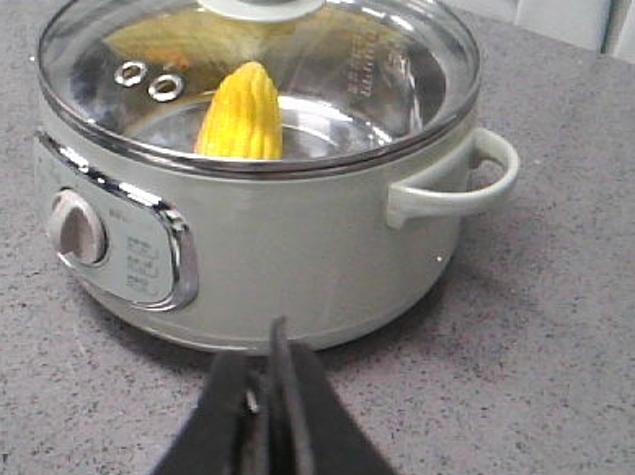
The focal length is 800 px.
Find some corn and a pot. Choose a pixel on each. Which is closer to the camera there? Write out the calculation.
Corn: at (242, 113), depth ≈ 46.5 cm
Pot: at (273, 226), depth ≈ 35.8 cm
Comparison: 35.8 < 46.5
Closer to the camera: pot
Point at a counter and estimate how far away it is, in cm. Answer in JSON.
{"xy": [616, 307], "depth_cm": 47.4}
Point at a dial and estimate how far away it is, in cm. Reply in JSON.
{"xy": [77, 227], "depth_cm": 39.1}
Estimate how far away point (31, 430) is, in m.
0.401
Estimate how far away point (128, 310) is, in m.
0.416
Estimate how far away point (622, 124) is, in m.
0.633
